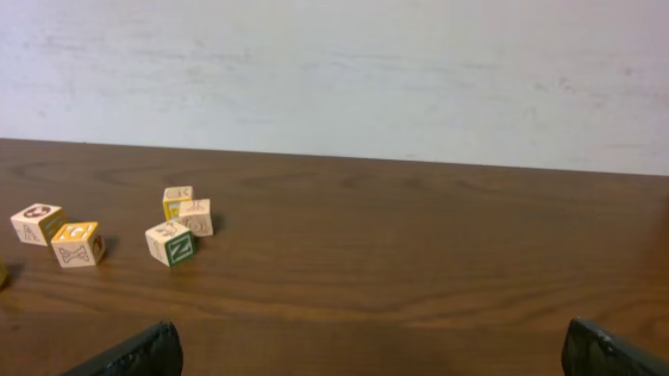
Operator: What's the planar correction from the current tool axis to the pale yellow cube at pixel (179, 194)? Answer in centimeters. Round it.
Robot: 20 cm to the left, 9 cm down.
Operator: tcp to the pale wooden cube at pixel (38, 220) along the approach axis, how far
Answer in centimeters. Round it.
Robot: 25 cm.
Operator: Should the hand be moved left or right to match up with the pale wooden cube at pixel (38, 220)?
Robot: Left.
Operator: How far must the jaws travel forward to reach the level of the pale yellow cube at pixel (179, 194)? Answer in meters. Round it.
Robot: 0.32 m.
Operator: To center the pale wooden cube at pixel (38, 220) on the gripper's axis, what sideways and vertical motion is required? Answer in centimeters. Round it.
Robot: 31 cm to the left, 9 cm down.
